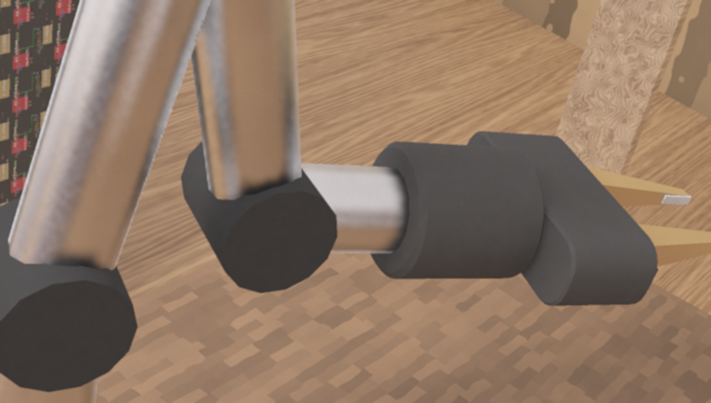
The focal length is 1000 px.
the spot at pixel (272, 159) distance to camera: 42.9 centimetres
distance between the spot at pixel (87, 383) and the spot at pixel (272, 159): 12.4 centimetres
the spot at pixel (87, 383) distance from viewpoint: 43.1 centimetres
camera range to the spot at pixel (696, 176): 283.8 centimetres
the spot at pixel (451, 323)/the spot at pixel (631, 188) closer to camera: The spot at pixel (631, 188)
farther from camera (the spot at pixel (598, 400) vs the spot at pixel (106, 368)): The spot at pixel (598, 400)
